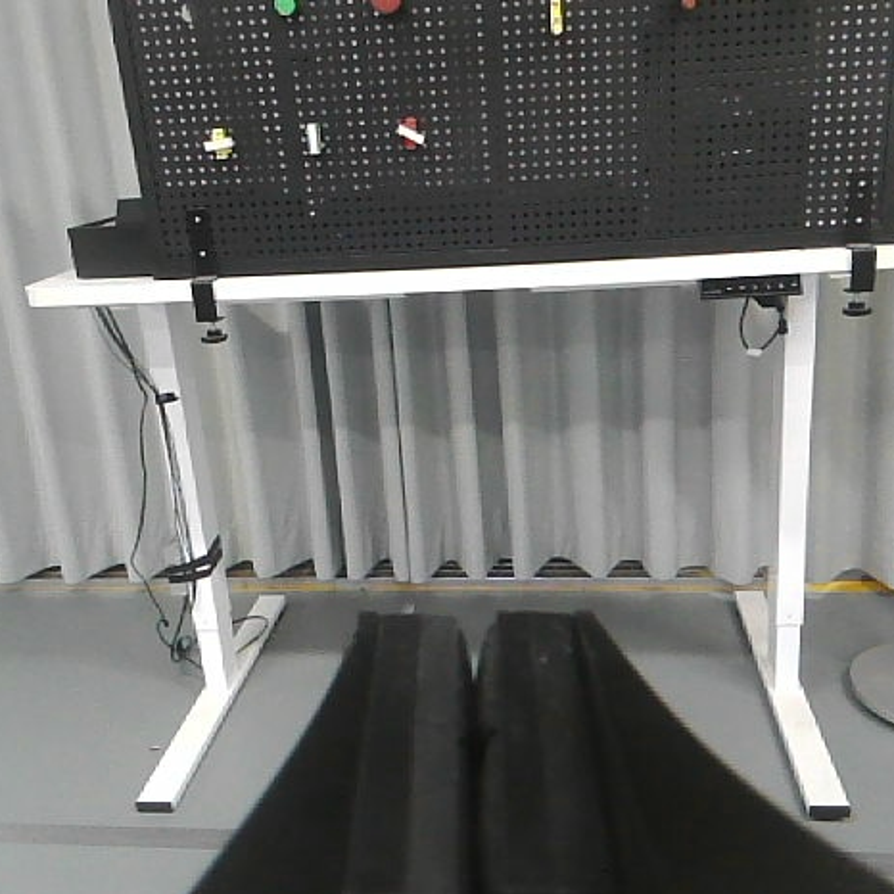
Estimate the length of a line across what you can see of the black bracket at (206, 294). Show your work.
Physical size ≈ 18.0 cm
Endpoints: (196, 209), (212, 342)
Apparent size = √((212 − 196)² + (342 − 209)²) = 134 px
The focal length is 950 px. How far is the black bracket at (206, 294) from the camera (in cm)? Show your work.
Depth = focal length × physical size / apparent size = 950 × 18.0 / 134 = 127.6 cm
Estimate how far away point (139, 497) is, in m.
2.208
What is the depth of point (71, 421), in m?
2.173
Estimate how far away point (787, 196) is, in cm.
122.4
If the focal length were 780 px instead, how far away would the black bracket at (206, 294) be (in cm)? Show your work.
Depth = focal length × physical size / apparent size = 780 × 18.0 / 134 = 104.8 cm
